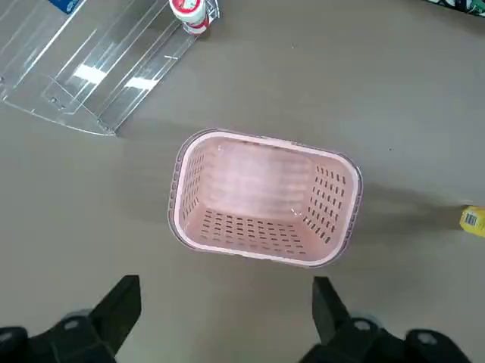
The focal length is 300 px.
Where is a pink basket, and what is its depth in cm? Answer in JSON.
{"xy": [253, 197], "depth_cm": 64.0}
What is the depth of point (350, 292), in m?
0.71
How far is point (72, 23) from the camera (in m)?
0.55
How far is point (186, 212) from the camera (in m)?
0.51
